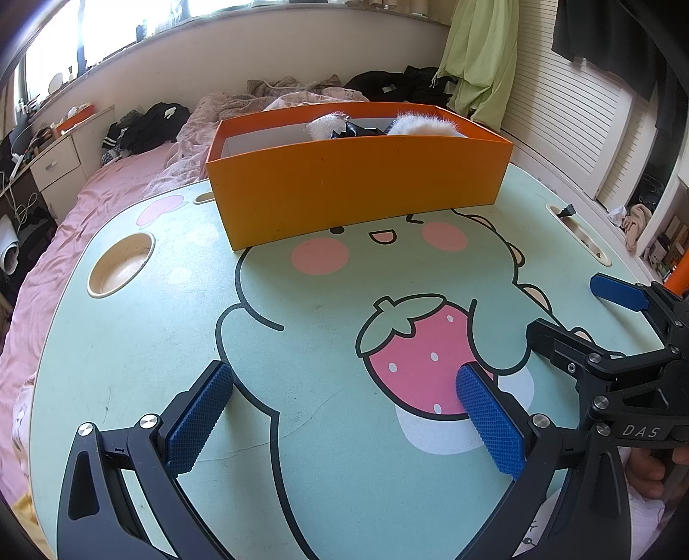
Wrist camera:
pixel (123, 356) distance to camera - 4.5 inches
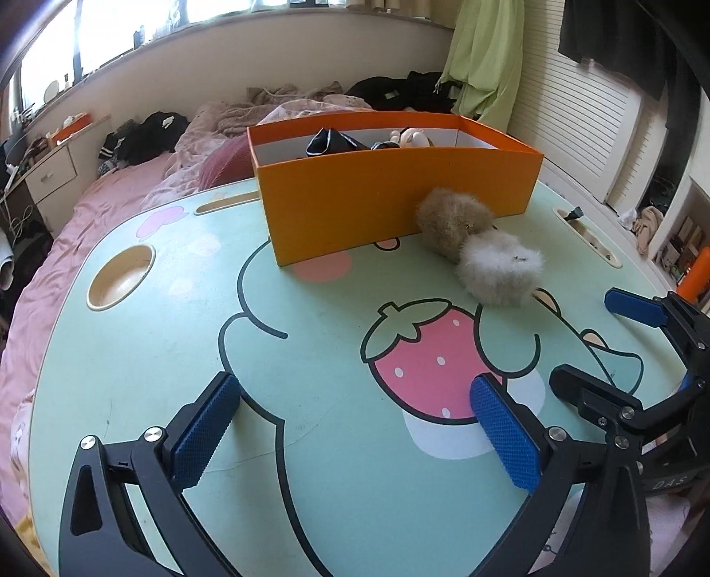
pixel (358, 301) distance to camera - 5.6 inches
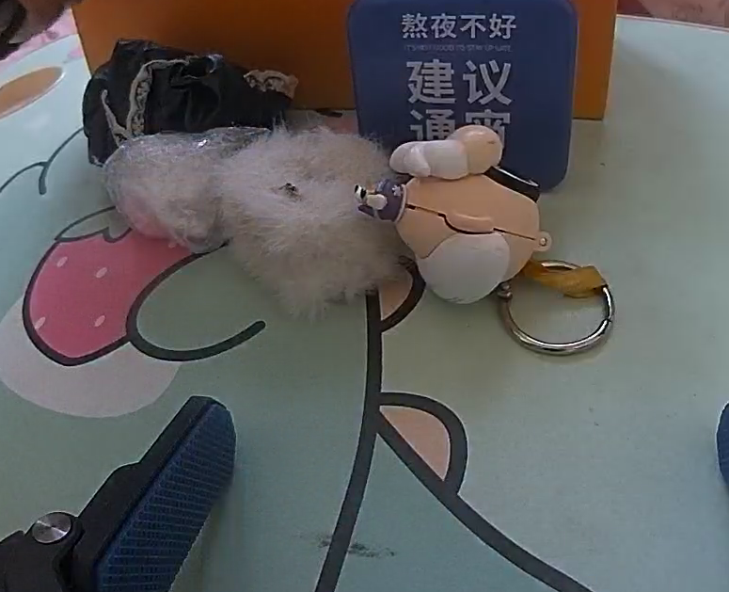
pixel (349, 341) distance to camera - 5.8 inches
